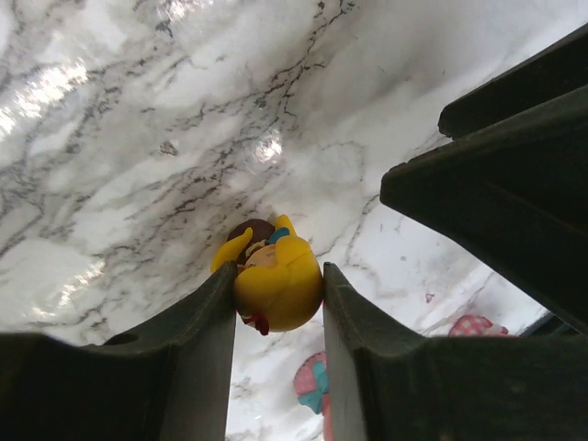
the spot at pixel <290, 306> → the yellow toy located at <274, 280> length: 0.01 metres
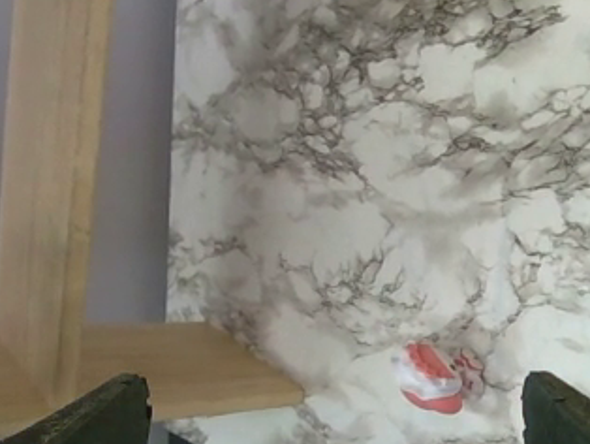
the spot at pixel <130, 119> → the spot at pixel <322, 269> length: 0.38 metres
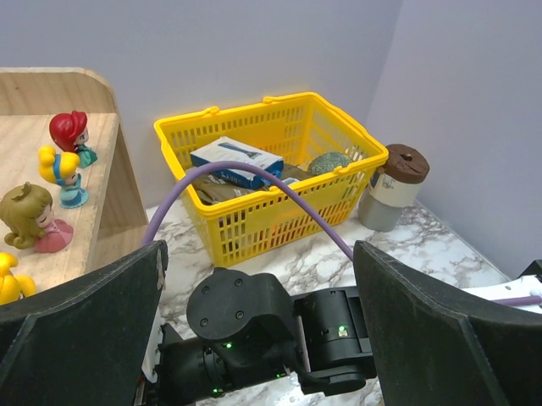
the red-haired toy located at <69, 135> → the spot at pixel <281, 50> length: 0.62 metres
